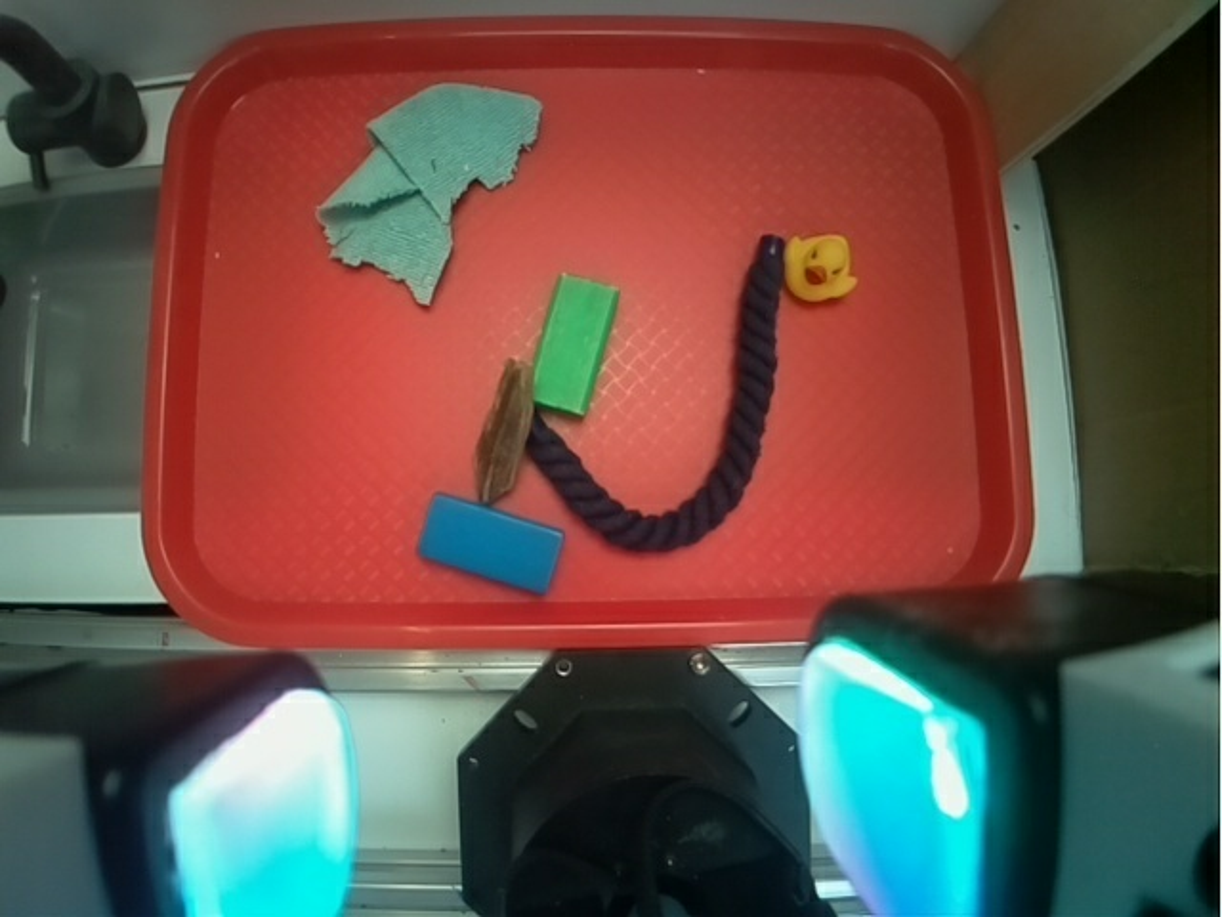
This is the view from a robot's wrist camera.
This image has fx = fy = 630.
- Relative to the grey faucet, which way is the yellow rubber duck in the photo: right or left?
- Right
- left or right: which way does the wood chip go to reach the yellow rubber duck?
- Right
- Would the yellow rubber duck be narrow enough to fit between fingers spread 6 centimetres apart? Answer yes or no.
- Yes
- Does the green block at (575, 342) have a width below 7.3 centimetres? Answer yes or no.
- Yes
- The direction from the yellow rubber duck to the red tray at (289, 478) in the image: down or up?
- Down
